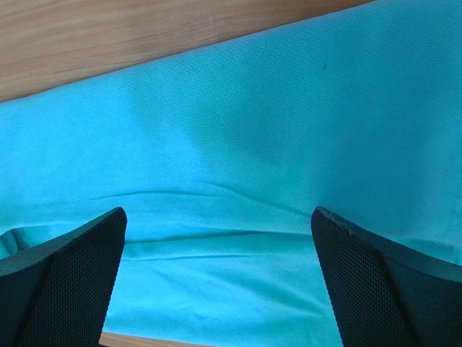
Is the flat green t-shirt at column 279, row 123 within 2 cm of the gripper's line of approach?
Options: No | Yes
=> No
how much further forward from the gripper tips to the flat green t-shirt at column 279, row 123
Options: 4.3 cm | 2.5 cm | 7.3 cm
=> 4.3 cm
